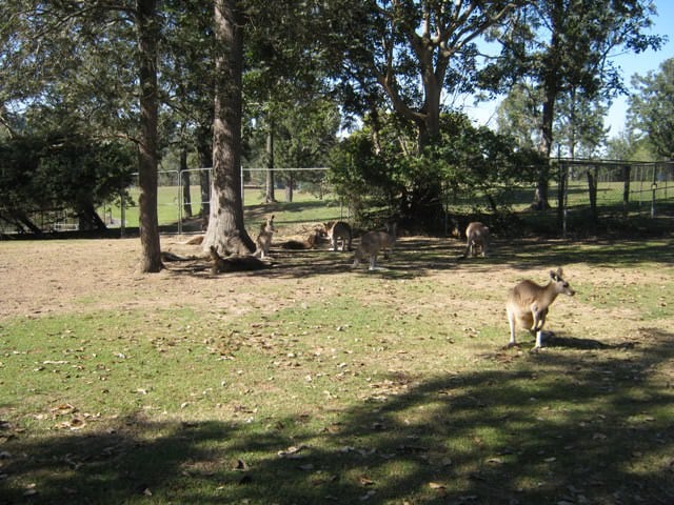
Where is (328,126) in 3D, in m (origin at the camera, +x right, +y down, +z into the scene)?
(-0.44, -6.20, 31.97)

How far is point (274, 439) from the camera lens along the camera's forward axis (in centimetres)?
591

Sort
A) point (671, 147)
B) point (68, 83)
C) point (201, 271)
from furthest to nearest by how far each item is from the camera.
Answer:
point (671, 147) > point (201, 271) > point (68, 83)

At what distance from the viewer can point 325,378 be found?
25.6ft

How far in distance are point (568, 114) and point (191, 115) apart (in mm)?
49392

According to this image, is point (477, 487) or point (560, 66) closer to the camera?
point (477, 487)

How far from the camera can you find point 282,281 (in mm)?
14570

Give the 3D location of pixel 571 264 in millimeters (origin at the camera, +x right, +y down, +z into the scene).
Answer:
(6094, 315, 16875)

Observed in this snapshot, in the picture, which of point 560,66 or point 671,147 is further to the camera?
point 671,147

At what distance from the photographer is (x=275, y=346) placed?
923cm

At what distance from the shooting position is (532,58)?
938 inches

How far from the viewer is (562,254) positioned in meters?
19.2

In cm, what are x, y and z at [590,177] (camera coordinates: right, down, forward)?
(908, -270, 2325)

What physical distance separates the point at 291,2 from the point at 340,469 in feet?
41.2

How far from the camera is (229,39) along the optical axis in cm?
1769

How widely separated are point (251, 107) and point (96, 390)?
62.0 ft

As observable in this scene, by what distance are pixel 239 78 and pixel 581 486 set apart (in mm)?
15203

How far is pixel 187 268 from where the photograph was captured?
16453mm

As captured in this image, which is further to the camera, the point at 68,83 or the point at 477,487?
the point at 68,83

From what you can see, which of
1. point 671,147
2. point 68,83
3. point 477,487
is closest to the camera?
point 477,487

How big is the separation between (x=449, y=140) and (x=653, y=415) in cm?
1765

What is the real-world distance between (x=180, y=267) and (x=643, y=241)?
602 inches

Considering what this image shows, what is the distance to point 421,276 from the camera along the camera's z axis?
15281mm
